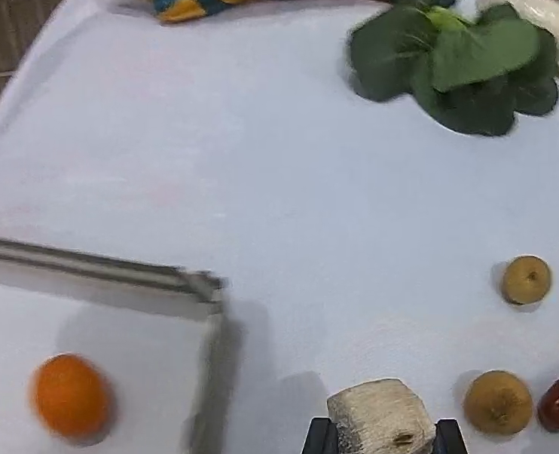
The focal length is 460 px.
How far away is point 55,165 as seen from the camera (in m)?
0.252

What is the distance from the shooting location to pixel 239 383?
17.9 cm

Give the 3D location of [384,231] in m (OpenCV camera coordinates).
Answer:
(0.052, 0.002, 0.228)

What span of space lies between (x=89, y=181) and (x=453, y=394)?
0.215m

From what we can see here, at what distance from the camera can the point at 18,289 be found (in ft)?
0.657

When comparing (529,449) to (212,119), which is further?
(212,119)

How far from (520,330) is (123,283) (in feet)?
0.596

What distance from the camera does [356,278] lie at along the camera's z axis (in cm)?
21.1

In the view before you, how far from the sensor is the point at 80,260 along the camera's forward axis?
0.572 feet

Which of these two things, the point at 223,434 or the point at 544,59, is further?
the point at 544,59

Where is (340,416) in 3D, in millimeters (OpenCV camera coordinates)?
(14, 47, 109)

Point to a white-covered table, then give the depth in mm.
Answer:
(236,172), 248 mm

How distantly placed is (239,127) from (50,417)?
18.3 centimetres

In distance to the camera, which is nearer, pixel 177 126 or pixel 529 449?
pixel 529 449

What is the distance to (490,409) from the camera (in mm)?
155

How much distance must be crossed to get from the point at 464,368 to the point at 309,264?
85 millimetres

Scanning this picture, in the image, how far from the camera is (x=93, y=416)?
15.5 cm

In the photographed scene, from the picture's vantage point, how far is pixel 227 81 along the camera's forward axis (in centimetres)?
29.8
